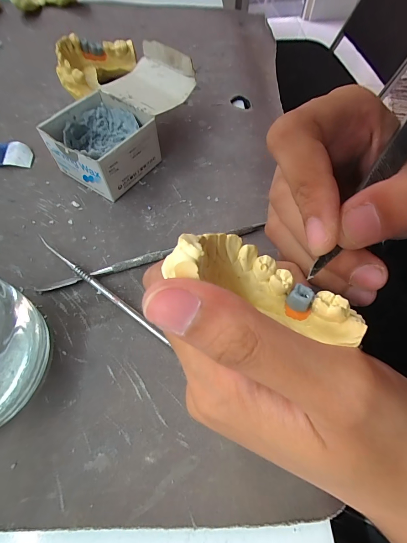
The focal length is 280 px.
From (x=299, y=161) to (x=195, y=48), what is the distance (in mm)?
282

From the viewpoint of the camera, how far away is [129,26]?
0.315 m

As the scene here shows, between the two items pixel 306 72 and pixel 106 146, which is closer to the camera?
pixel 106 146

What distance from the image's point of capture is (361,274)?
0.100 m

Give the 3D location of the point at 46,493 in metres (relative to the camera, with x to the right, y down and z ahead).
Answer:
(-0.066, 0.093, 0.119)

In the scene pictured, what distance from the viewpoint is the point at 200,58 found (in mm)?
281

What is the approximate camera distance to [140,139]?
0.610 feet

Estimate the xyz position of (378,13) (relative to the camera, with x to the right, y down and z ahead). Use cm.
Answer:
(51.5, -75.8, 80.9)

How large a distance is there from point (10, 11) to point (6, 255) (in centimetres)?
33.5

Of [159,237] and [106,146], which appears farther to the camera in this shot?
[106,146]

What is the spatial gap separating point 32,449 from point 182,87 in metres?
0.238

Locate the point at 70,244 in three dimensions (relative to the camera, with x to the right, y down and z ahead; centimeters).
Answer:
(-8.5, -1.7, 18.2)

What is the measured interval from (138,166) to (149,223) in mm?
43

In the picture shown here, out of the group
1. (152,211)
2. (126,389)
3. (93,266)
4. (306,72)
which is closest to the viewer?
(126,389)

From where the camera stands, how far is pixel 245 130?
23.7cm

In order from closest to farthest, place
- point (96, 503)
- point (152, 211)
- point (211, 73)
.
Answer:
point (96, 503) < point (152, 211) < point (211, 73)

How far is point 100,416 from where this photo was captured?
135 mm

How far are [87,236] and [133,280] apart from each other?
0.152 feet

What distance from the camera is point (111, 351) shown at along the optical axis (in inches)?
5.92

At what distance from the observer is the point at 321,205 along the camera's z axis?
9.1 centimetres

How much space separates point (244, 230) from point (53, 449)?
0.154 m

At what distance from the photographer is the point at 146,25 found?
0.313m

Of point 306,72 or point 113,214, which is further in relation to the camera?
point 306,72
